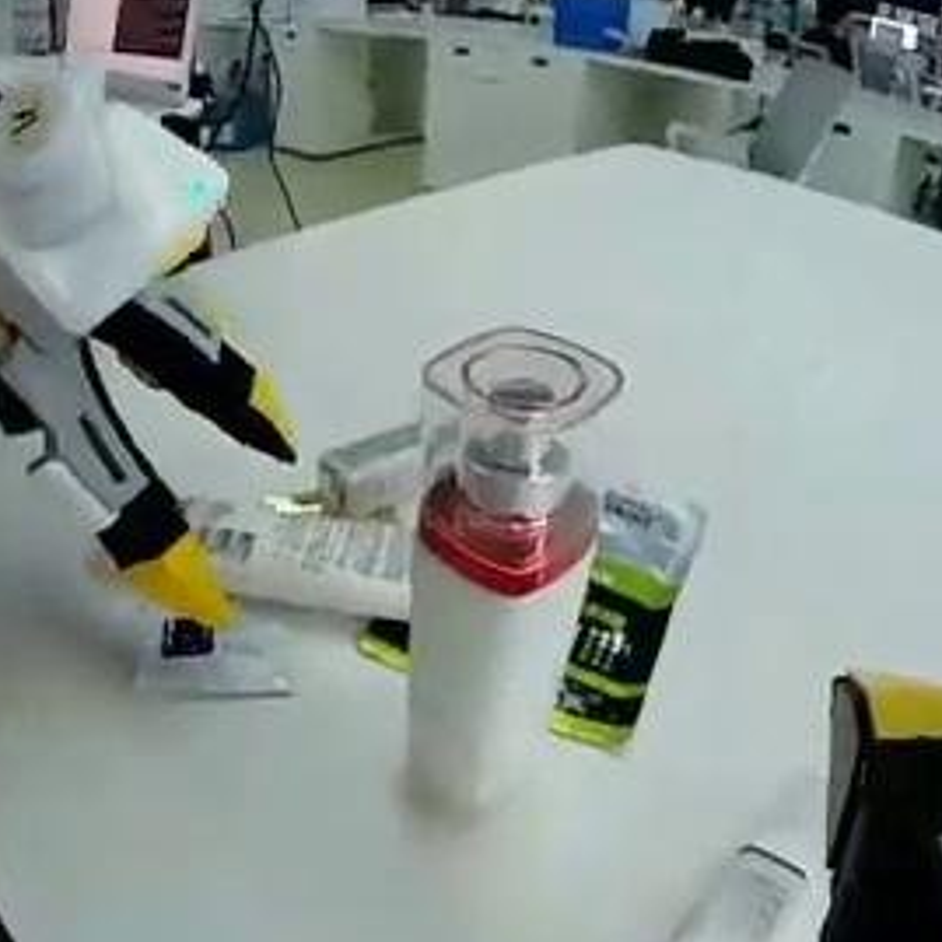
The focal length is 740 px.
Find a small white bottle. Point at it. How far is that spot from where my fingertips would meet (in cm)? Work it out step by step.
Where the fingertips would meet: pixel (464, 668), depth ≈ 12.8 cm
Small white bottle: pixel (509, 520), depth ≈ 16.8 cm
Forward = object depth - fingertip depth = 16.8 - 12.8 = 4.0 cm
Right of the fingertips ≈ 1.3 cm
Down from the fingertips ≈ -2.0 cm
Distance = √(forward² + right² + down²) = √(4.0² + 1.3² + (-2.0)²) = 4.7 cm
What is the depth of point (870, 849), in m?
0.060
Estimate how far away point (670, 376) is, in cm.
48.9
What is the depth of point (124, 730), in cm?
24.9
